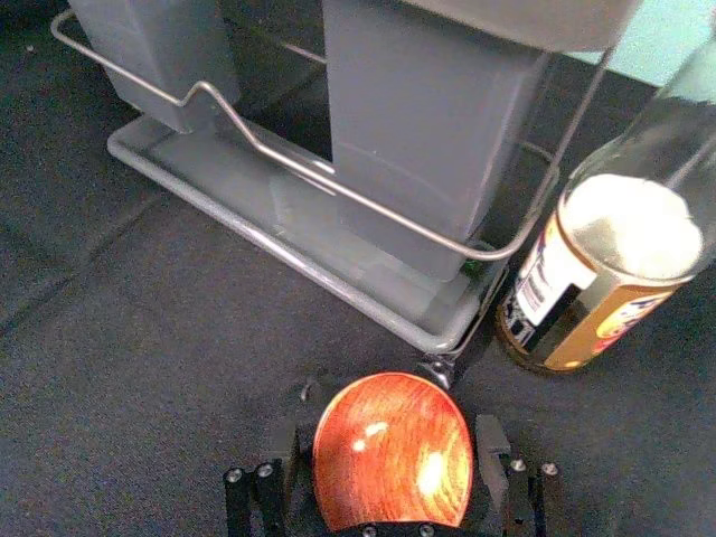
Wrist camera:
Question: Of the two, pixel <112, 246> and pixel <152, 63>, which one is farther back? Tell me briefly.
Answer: Pixel <112, 246>, I'd say.

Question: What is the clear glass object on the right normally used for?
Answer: It is normally used to hold liquid.

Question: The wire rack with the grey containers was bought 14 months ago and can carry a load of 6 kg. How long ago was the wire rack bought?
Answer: The wire rack was bought 14 months ago.

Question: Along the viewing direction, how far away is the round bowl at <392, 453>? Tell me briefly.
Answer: Depth: 0.168m.

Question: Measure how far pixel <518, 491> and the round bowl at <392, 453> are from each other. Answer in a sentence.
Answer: The distance is about 0.055m.

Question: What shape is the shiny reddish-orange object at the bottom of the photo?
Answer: It is round.

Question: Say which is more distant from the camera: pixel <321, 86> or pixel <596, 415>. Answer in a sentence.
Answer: The more distant is pixel <321, 86>.

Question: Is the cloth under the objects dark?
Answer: Yes, the cloth is dark.

